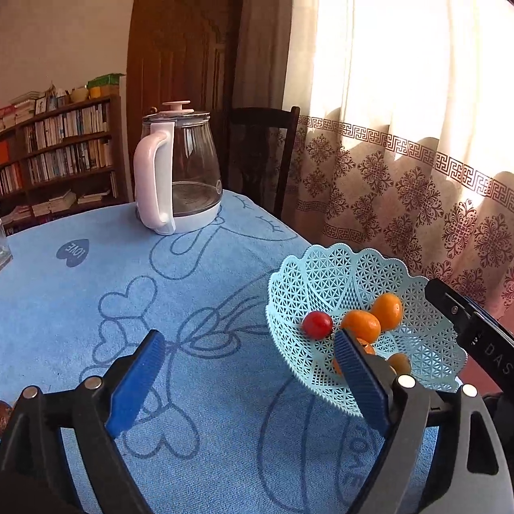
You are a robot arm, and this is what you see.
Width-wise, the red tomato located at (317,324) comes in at 0.028 m.
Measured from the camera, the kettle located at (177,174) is 0.343 m away.
